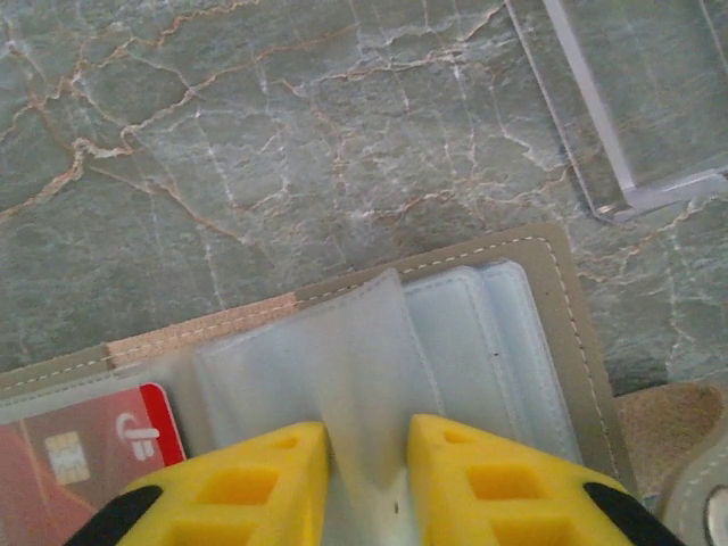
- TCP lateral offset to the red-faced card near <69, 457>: left: 6 centimetres
